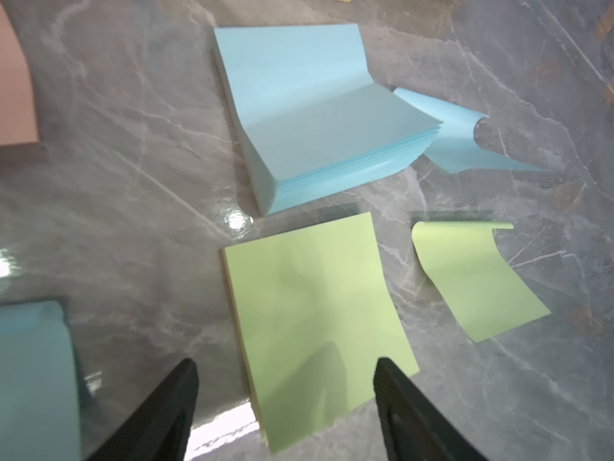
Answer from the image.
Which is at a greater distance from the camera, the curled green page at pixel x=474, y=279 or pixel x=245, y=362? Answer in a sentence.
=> I'd go with the curled green page at pixel x=474, y=279.
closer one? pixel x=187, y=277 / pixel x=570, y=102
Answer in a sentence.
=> It looks like pixel x=187, y=277 is nearer.
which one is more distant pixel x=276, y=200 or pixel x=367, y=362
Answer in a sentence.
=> My answer is pixel x=367, y=362.
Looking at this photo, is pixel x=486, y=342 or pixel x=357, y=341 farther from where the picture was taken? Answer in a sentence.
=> I'd go with pixel x=486, y=342.
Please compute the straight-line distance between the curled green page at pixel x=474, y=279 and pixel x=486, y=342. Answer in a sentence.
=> It's about 0.051 m.
